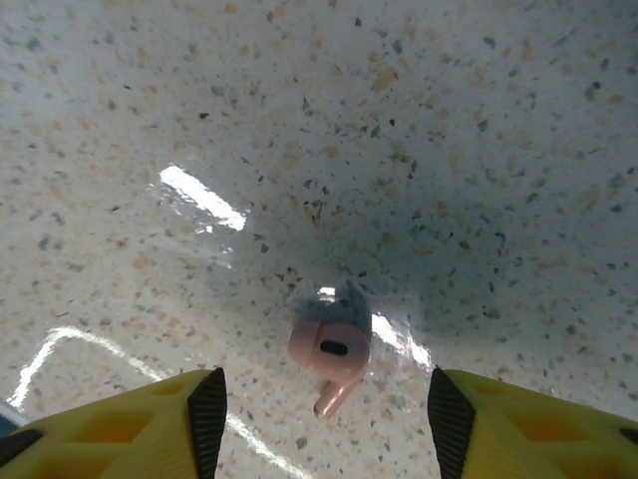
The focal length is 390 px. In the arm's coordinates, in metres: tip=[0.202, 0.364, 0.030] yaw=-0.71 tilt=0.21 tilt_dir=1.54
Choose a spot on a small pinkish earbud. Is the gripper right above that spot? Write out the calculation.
Small pinkish earbud: at (335, 349)
Going straight down, the gripper lands at: (329, 370)
Offset right in the image ~ 0.000 m
Offset up in the image ~ 0.006 m
Image right, in the arm's axes = (cos(yaw), sin(yaw)) = (cos(-0.71), sin(-0.71)) = (0.758, -0.652)
Image up, in the arm's axes = (-sin(yaw), cos(yaw)) = (0.652, 0.758)
Move = offset right * image right + offset up * image up = 0.000 * (0.758, -0.652) + 0.006 * (0.652, 0.758) = (0.004, 0.005) m
Goal = tip + move = (0.202, 0.364) + (0.004, 0.005) = (0.206, 0.369) m
Distance to move = sqrt(0.004**2 + 0.005**2) = 0.006 m
Lined up (within 0.02 m)? 0.006 < 0.02, so yes
